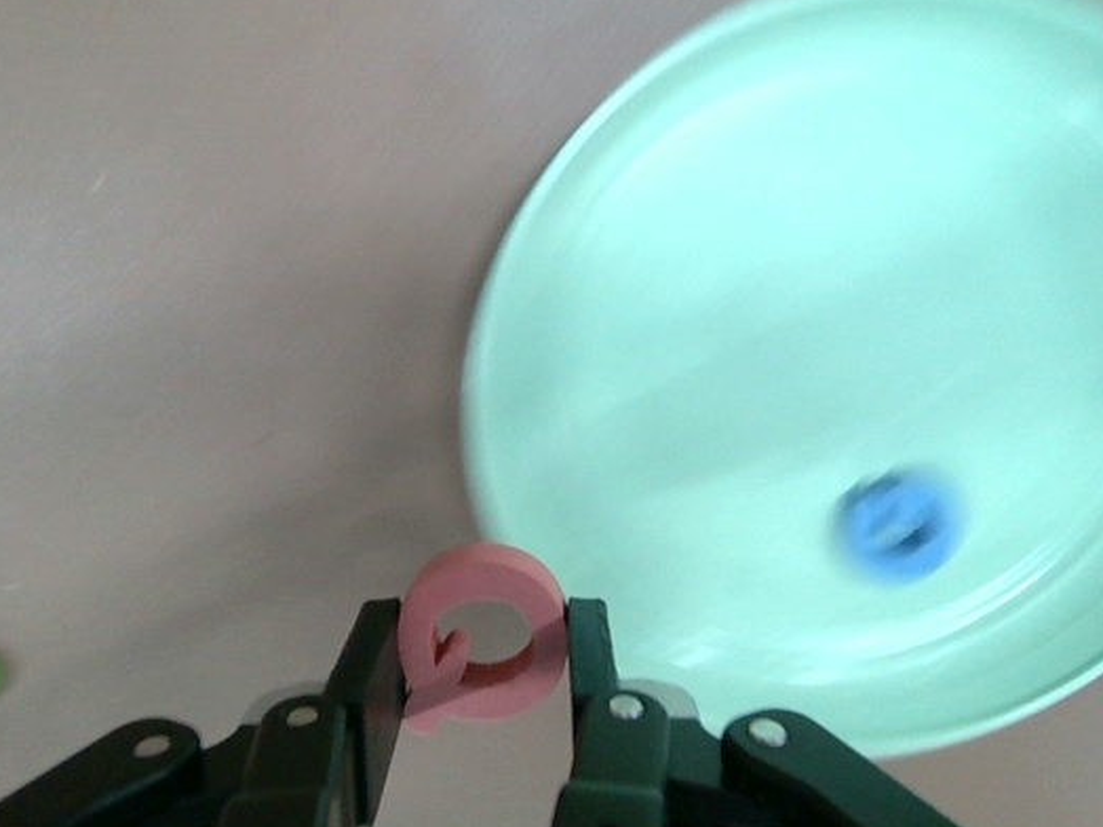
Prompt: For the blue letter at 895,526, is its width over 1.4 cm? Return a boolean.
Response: True

